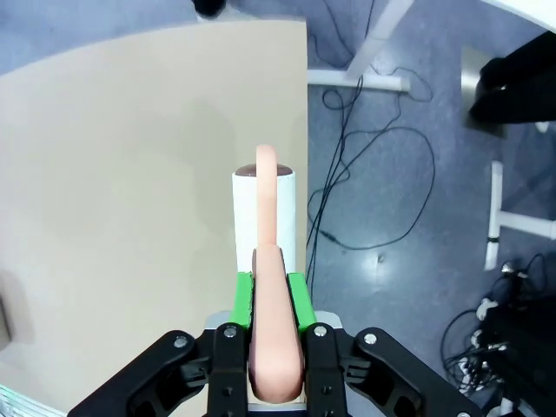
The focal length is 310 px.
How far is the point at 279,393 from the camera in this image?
0.101 metres

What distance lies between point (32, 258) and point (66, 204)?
0.115m

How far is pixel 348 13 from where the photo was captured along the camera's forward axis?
1211 mm

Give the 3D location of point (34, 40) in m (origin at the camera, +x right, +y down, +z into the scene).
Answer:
(-1.391, -0.985, 1.192)

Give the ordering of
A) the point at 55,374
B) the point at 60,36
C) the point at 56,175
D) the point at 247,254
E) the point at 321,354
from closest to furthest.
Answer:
the point at 321,354 → the point at 247,254 → the point at 56,175 → the point at 55,374 → the point at 60,36

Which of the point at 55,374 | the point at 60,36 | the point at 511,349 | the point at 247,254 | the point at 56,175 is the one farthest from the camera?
the point at 60,36

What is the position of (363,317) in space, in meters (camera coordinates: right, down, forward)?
(0.379, 0.466, 1.338)

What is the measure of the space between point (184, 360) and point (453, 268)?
148.6 centimetres

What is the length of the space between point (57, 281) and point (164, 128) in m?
0.272

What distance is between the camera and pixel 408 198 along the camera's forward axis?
1.285m

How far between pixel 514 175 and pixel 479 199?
26.4cm

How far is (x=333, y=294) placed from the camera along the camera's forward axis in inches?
52.39

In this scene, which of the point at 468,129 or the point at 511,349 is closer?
the point at 511,349

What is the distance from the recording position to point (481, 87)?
3.807 ft

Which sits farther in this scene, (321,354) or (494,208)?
(494,208)

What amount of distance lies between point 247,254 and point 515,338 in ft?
4.505

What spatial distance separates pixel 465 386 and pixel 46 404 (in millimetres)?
1800

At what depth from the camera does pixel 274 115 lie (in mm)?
341

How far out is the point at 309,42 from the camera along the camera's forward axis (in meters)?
1.230

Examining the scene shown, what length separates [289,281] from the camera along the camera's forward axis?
6.28 inches

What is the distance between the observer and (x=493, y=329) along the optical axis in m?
1.144

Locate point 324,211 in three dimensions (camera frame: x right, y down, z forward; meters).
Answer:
(0.187, -0.010, 1.299)

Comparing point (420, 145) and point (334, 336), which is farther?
point (420, 145)
